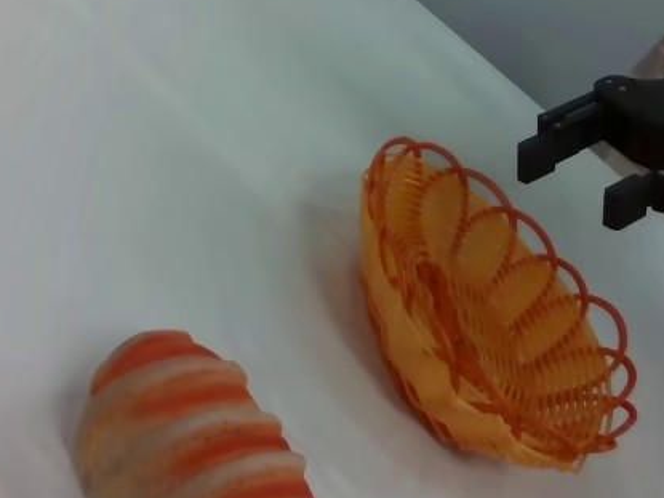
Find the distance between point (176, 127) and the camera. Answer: 0.448 meters
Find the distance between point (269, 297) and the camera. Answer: 0.403 meters
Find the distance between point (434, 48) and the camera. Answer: 0.738 meters
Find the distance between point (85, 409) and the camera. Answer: 0.290 meters
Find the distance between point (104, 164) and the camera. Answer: 0.396 meters
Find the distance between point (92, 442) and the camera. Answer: 0.284 meters
